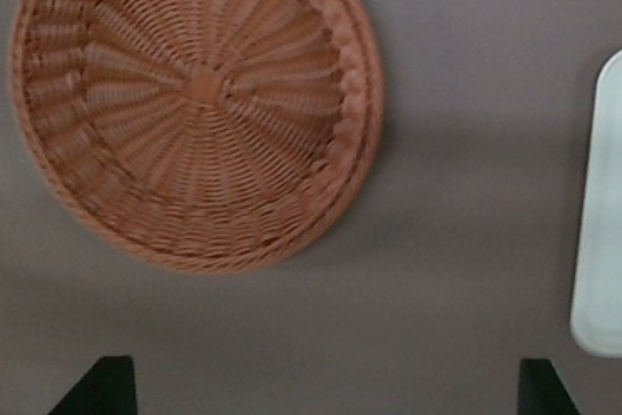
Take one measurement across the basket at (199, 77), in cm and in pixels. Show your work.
True size: about 29.0 cm
Opposite edges: (10, 80), (382, 80)
Size in the image = 382 - 10 = 372 px
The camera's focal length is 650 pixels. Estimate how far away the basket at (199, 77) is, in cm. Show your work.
Distance = focal length * true size / size in the image = 650 * 29.0 / 372 = 50.7 cm
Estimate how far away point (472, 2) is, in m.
0.511
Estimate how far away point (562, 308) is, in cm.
56.6
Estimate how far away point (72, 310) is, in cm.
60.8
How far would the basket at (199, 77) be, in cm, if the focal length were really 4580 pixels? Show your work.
Distance = focal length * true size / size in the image = 4580 * 29.0 / 372 = 357.0 cm
